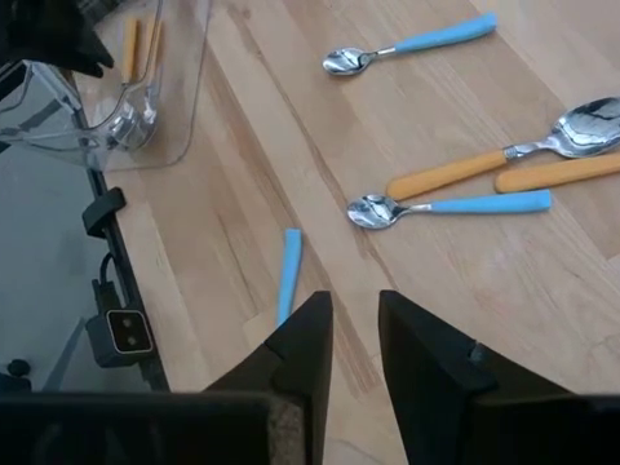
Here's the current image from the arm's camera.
fingertip plane to the silver-bowled spoon @ column 346, row 60: 33.1 centimeters
TCP line-up move for the light-blue plastic handle @ column 479, row 26: right 13.4 centimeters; up 10.0 centimeters
axial distance tip to the light-blue plastic handle @ column 479, row 26: 30.5 centimeters
vertical error from the tool axis to the silver-bowled spoon @ column 346, row 60, wrist view: up 7.3 centimeters
